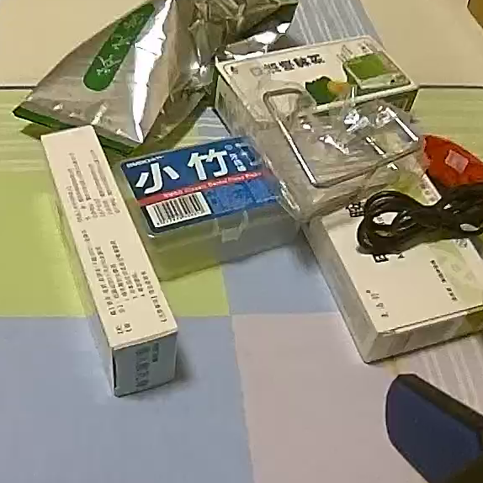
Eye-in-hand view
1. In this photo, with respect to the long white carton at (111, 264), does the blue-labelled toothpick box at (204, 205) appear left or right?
right
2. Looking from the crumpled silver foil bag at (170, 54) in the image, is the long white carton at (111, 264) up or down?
down
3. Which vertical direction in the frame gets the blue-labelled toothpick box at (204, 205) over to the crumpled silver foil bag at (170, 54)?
up
